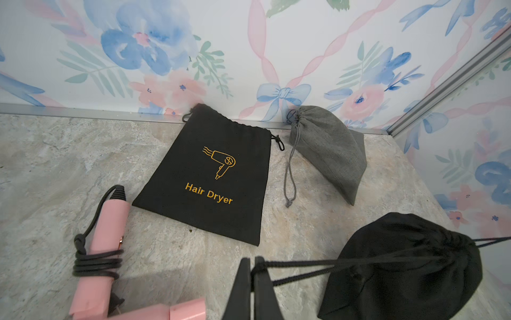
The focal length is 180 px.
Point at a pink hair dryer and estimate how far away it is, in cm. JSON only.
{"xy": [94, 300], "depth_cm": 19.2}
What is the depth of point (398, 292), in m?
0.222
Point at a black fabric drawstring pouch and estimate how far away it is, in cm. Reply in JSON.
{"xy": [205, 188], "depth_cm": 33.3}
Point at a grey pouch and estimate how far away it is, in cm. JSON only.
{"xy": [330, 146], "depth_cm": 37.9}
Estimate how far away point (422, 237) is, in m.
0.233
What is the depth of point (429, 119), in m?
0.588
